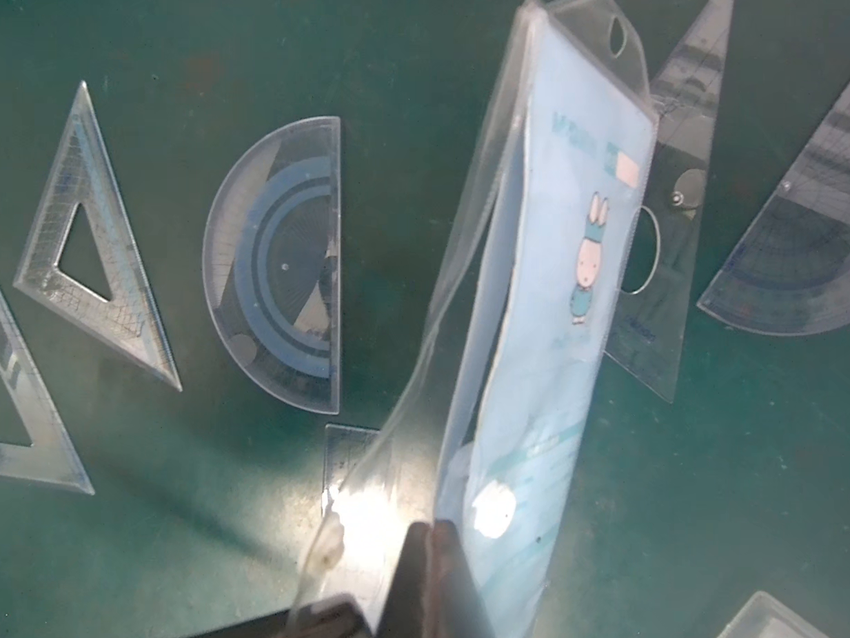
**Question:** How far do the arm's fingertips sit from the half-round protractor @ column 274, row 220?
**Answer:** 5.1in.

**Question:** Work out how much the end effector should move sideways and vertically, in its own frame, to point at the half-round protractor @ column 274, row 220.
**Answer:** Left: 2.4in / up: 1.1in.

